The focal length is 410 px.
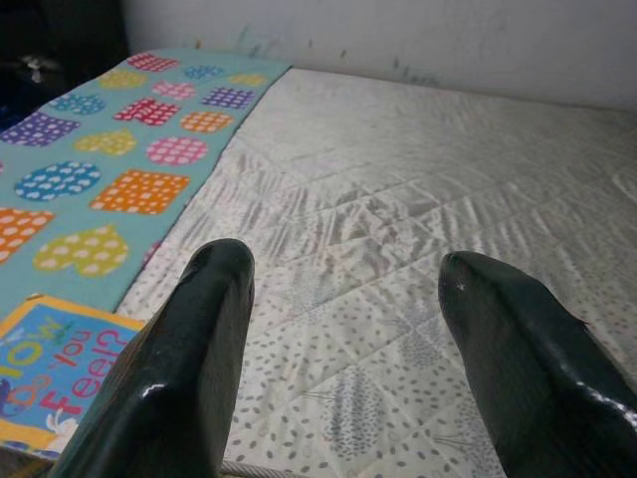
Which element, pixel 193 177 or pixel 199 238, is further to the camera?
pixel 193 177

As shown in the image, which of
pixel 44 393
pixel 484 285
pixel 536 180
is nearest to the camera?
pixel 484 285

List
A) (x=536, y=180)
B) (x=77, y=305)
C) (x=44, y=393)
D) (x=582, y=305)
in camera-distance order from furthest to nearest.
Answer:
1. (x=536, y=180)
2. (x=582, y=305)
3. (x=77, y=305)
4. (x=44, y=393)

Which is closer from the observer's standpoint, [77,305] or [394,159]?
[77,305]

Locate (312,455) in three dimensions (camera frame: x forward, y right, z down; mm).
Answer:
(397, -10, 212)

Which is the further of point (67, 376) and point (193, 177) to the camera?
point (193, 177)

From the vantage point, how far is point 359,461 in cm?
39.6

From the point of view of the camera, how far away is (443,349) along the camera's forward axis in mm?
513

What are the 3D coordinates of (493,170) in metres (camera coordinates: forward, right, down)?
(0.933, 0.398, -0.165)

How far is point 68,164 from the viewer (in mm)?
782

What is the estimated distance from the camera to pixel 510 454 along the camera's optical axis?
0.240 feet

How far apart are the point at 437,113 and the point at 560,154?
35.8 centimetres

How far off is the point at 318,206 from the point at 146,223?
0.973 ft

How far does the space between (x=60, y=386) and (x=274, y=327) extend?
0.782ft

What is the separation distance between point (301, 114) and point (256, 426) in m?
0.86

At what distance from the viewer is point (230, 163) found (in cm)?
84.6

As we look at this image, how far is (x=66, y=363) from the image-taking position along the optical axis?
439 millimetres

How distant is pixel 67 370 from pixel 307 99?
0.97 metres

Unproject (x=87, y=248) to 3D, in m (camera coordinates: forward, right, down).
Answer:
(0.603, -0.355, 0.010)

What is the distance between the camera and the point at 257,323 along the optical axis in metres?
0.52

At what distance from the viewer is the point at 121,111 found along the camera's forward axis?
0.99 metres

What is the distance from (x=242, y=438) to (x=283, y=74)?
3.969 feet

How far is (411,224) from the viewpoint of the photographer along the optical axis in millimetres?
726
